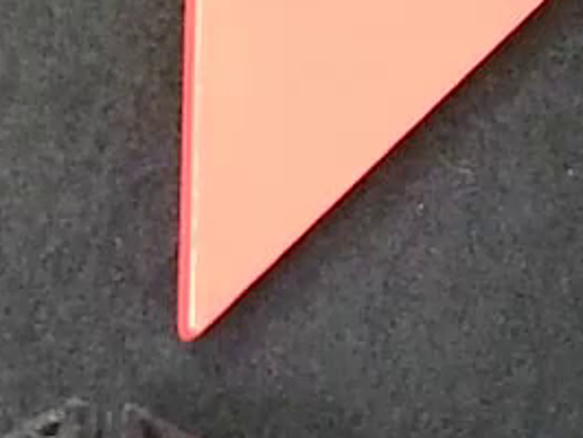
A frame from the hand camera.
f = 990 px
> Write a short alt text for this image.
Orange pointed piece on dark grey surface
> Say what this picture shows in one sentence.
A flat, pointed piece in light orange with red edges lies on a dark grey surface, partly cut off by the top of the picture.
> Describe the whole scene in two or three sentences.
A smooth, peach-orange piece with bright red edges extends in from the top and narrows to a rounded point. It rests on a dark grey, speckled surface that looks like fabric. Something dark and rough-edged is just visible at the bottom left.
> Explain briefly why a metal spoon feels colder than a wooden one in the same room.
Metal conducts heat away from your hand faster than wood does, so it feels colder even at the same temperature.
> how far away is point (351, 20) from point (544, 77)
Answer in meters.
About 0.032 metres.
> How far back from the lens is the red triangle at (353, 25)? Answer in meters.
About 0.140 metres.
